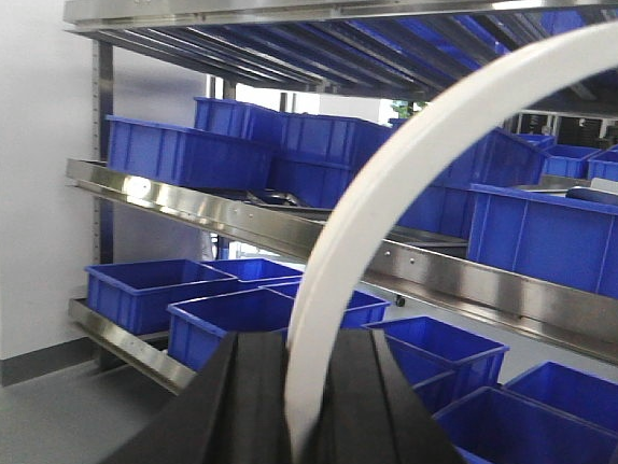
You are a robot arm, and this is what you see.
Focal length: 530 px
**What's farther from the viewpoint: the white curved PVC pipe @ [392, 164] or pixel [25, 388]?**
Pixel [25, 388]

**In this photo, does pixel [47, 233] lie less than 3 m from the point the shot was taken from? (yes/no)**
Yes

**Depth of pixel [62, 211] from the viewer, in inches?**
79.6 in

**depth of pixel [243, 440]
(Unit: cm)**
8.2 cm

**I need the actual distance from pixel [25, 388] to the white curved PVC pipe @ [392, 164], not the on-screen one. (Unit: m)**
2.368 m

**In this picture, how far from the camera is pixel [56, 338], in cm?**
214.4 cm

